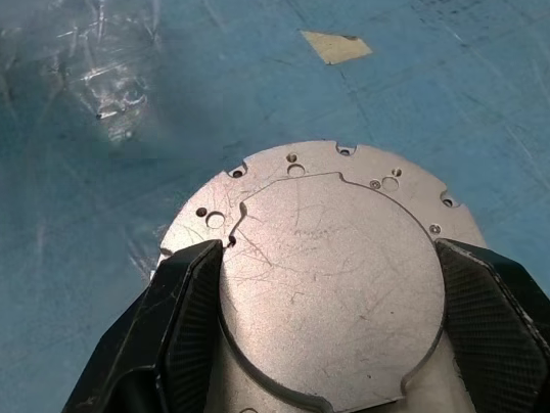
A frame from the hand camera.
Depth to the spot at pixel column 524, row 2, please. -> 21.3 cm.
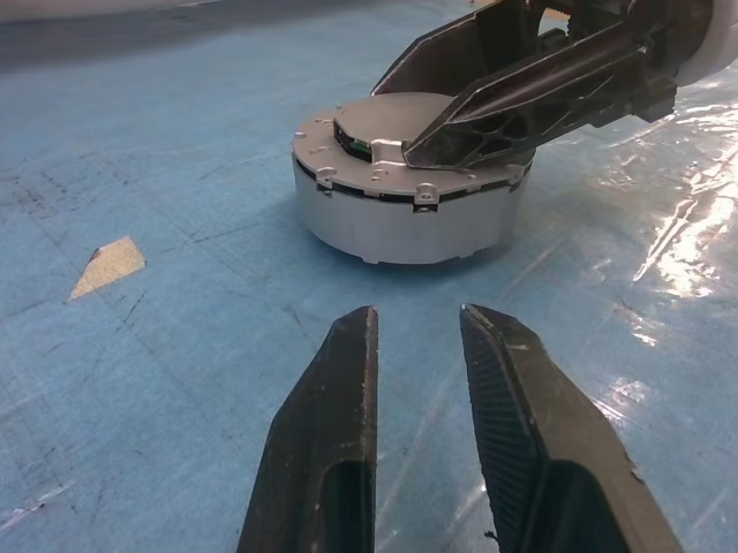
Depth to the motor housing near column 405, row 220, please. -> 14.9 cm.
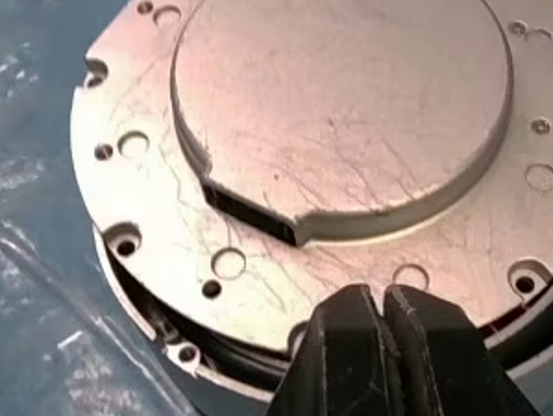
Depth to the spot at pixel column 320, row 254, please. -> 10.8 cm.
